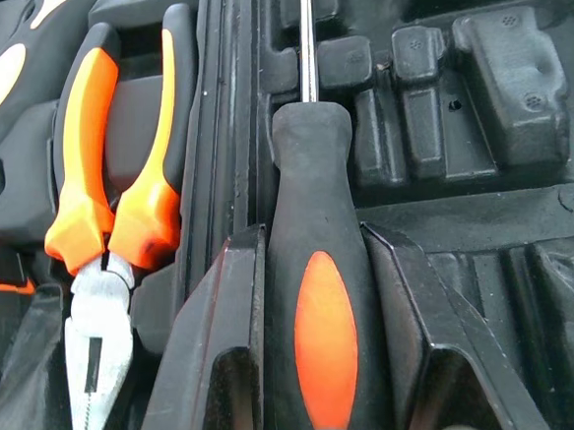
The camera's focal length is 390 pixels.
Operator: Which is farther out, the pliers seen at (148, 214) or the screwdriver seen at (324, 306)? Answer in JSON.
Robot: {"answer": "pliers"}
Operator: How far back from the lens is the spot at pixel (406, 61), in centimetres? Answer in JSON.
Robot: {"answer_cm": 11.5}
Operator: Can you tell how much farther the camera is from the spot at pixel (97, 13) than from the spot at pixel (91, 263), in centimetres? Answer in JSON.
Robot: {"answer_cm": 4.5}
